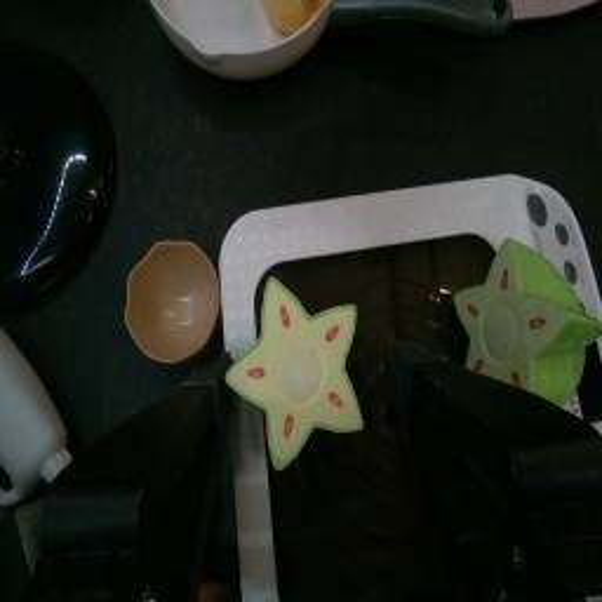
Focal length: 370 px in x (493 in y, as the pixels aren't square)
Query: Point <132, 509> is how far from the camera in mm? Just the number.
Result: 69
Query: i need the depth for point <579, 490>
(in mm) Just the number.
Result: 72
Query: Could you check if point <76, 558> is closer to the camera than 32 mm?
Result: no
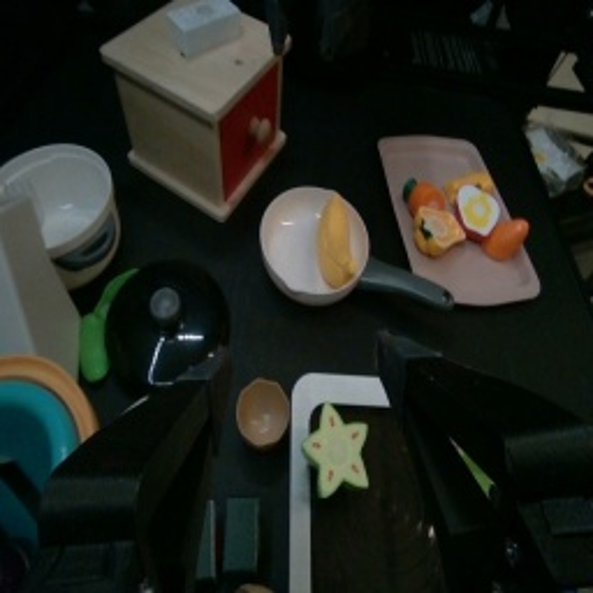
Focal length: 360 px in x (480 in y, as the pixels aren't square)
Query: Point <93, 485> is how far from the camera in mm? Just the number.
Result: 70
Query: i need the depth for point <533, 441>
(in mm) Just the number.
Result: 73
Query: Could you check if point <103, 485> is closer to the camera than 30 mm?
Result: no
